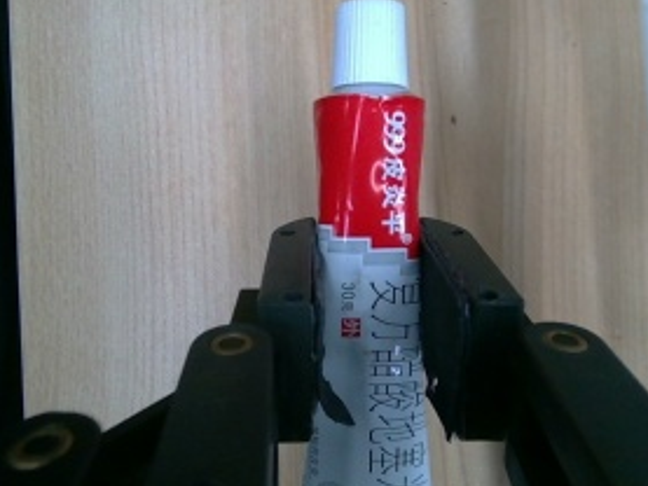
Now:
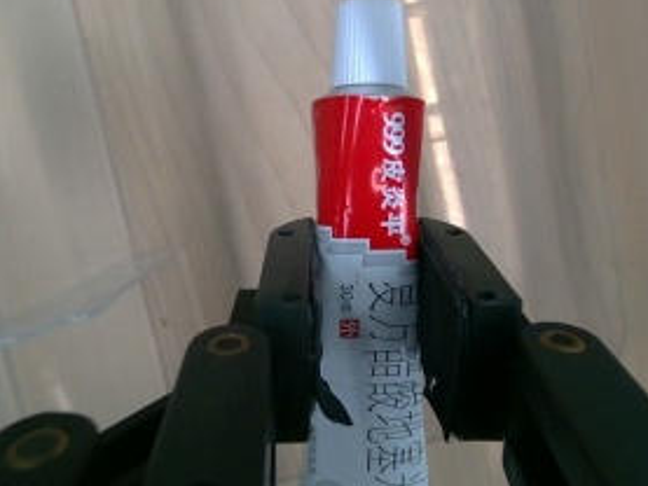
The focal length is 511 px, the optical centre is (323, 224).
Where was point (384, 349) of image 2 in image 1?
moved
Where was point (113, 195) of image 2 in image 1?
out of view
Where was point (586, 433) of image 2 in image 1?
on the gripper
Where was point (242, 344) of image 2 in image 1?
on the gripper
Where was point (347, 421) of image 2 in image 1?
moved
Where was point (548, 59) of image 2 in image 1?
out of view
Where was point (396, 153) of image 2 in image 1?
moved
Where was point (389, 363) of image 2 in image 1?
moved
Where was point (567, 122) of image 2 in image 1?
out of view
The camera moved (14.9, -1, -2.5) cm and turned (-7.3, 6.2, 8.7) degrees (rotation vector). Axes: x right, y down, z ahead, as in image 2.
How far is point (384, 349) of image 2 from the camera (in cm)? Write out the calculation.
Match in image 1: it moved, so can't triangulate
Depth by eye ≈ 9.1 cm
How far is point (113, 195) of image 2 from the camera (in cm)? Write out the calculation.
Match in image 1: out of view, so can't triangulate
Depth by eye ≈ 17.1 cm
